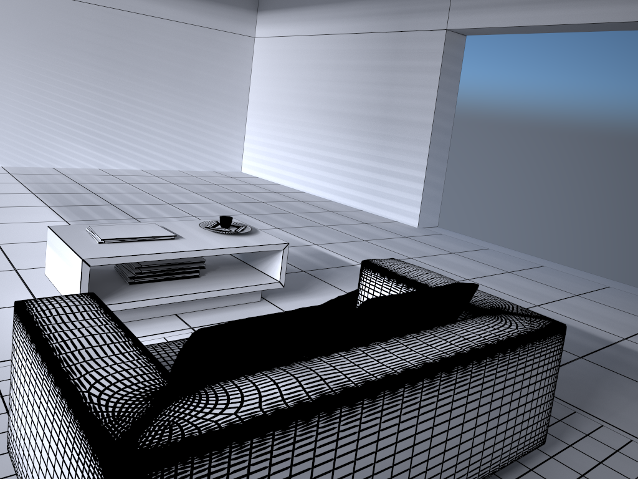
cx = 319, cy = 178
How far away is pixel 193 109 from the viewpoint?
335 inches

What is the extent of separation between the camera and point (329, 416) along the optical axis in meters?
1.28

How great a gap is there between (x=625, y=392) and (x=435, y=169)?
3.74m

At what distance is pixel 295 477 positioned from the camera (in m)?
1.24

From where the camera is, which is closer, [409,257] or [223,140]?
[409,257]

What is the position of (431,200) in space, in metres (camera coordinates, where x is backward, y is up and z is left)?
(-6.34, -0.26, -1.30)

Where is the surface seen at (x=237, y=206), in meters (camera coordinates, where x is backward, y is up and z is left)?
(-6.28, -0.32, 0.93)

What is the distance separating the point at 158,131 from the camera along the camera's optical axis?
26.9 ft

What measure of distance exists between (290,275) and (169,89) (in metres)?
5.12

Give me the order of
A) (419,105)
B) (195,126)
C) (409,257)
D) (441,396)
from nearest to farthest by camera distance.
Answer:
(441,396) < (409,257) < (419,105) < (195,126)

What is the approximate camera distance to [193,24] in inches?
325

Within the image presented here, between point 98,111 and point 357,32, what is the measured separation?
372 centimetres

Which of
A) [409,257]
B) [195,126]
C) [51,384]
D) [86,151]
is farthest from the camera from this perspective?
[195,126]

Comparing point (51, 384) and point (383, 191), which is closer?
point (51, 384)

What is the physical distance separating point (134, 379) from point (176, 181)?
21.1 feet

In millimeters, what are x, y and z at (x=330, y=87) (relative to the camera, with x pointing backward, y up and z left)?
(-7483, 1235, -157)

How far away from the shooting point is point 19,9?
6815 millimetres

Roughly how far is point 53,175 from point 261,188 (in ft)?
8.72

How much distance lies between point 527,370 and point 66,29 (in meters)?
7.16

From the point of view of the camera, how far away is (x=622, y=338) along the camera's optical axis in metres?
3.49

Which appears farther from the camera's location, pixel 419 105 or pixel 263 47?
pixel 263 47

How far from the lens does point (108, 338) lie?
4.74ft

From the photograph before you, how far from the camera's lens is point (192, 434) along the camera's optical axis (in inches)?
42.8
